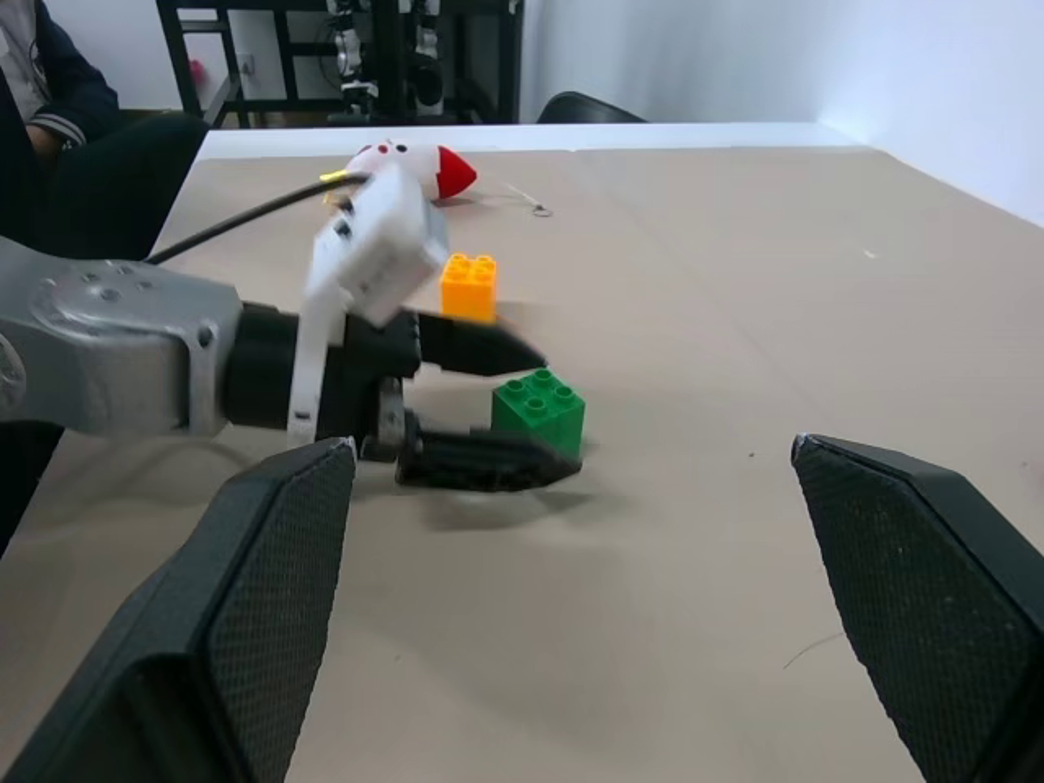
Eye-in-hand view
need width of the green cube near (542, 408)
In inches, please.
approximately 1.6 inches

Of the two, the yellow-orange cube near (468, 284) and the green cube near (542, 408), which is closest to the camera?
the green cube

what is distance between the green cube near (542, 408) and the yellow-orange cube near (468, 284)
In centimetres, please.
approximately 11.9 centimetres

